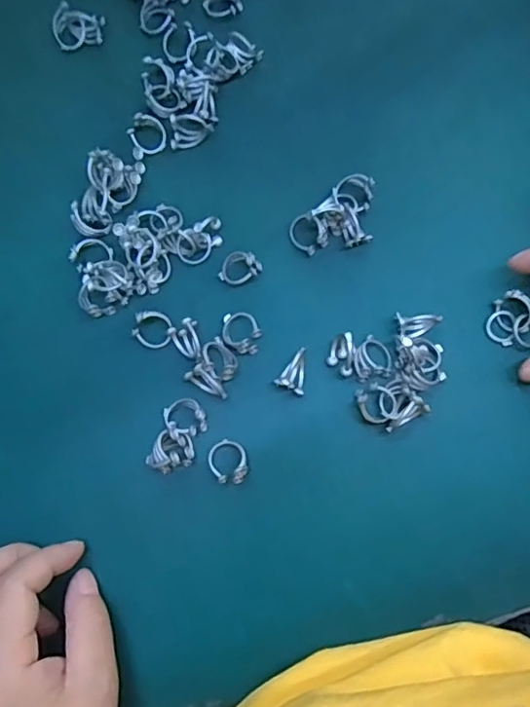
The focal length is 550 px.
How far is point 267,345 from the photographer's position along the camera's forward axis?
315 mm

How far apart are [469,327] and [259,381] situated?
0.409 feet

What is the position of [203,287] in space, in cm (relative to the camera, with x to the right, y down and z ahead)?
(-3.6, -3.8, 32.0)

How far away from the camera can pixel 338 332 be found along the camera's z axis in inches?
12.47

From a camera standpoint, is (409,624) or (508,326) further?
(508,326)

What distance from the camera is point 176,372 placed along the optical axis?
1.021 ft

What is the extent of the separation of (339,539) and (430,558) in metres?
0.049

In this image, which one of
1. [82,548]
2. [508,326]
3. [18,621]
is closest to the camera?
[18,621]

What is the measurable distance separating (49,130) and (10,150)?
0.026m

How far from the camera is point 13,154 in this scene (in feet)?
1.111

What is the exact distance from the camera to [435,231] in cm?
33.1

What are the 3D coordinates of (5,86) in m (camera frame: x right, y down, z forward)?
(-0.162, -0.167, 0.345)

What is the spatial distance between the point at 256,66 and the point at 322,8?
6.1 cm

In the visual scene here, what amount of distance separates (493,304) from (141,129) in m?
0.235

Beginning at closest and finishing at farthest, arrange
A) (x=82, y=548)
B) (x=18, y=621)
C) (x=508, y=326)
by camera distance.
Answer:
(x=18, y=621) < (x=82, y=548) < (x=508, y=326)

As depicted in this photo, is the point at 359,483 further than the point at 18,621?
Yes

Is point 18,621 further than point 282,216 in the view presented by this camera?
No

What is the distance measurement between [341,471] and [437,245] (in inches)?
5.72

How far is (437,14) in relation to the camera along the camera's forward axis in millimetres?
365

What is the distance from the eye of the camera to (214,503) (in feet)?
0.987

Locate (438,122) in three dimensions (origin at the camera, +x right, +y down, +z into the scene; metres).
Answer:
(0.110, -0.147, 0.350)

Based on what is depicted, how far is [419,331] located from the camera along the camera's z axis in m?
0.314

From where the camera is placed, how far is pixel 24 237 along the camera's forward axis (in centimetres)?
33.2
